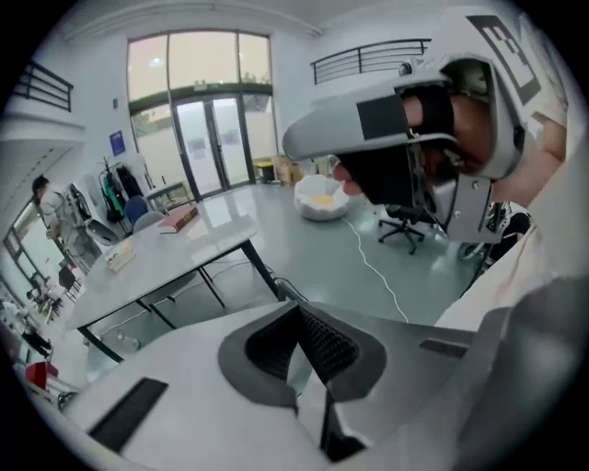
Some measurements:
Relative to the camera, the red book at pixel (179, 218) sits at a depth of 0.64m.
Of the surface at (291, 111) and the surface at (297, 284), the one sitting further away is the surface at (291, 111).
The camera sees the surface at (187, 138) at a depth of 2.35m.
